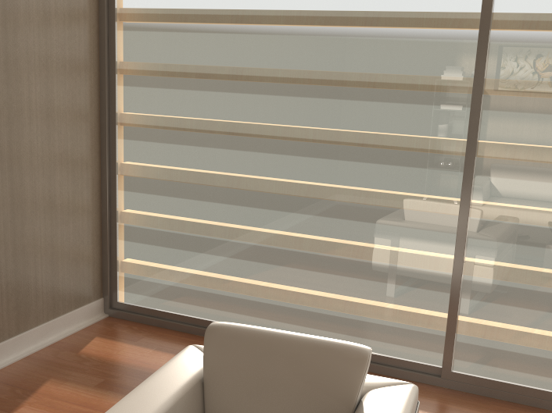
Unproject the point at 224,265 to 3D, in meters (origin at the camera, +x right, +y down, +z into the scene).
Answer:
(-0.31, 0.35, 4.12)

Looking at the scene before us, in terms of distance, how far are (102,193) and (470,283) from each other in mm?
2284

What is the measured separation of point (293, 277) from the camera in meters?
3.95

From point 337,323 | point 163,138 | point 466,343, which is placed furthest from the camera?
point 163,138

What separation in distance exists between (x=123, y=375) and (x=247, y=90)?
5.53 feet

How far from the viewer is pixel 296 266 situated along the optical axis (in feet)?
12.9

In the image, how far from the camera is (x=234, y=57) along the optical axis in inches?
153

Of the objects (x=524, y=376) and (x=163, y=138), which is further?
(x=163, y=138)

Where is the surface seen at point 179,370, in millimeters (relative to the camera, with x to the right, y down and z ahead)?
(-336, 571, 2389)

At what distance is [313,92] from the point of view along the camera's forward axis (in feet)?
12.2

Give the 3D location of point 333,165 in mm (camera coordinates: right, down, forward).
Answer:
(310, -218, 3749)

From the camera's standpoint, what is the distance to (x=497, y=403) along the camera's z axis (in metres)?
3.52

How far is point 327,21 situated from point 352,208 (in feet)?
3.23

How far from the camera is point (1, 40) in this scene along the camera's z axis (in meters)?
3.49

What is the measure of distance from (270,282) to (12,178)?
1.51 metres

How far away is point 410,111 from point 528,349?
1.34 m

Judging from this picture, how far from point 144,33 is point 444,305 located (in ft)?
7.54

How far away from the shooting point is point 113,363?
12.4 ft

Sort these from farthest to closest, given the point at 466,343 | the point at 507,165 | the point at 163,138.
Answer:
1. the point at 163,138
2. the point at 466,343
3. the point at 507,165

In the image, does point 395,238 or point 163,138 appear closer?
point 395,238

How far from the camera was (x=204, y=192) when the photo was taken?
13.4 ft

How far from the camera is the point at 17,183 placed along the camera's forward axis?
3690 mm
